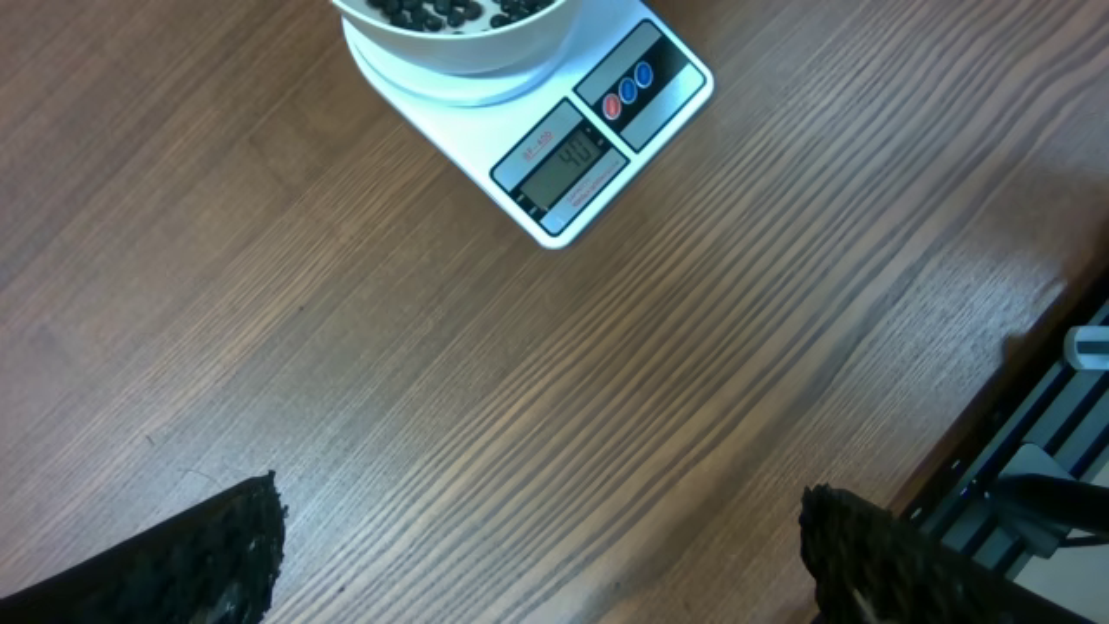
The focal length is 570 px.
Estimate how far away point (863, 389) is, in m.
0.337
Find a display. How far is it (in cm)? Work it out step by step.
Position in the image: (576, 156)
Opposite edges: (532, 199), (591, 140)
Size in the image = sqrt((591 - 532)^2 + (199 - 140)^2) = 83 px
Real size: about 4.9 cm
Depth = focal length * real size / size in the image = 570 * 4.9 / 83 = 33.7 cm
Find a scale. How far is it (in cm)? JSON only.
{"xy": [551, 129], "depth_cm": 32.8}
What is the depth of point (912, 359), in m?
0.340
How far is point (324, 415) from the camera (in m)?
0.328
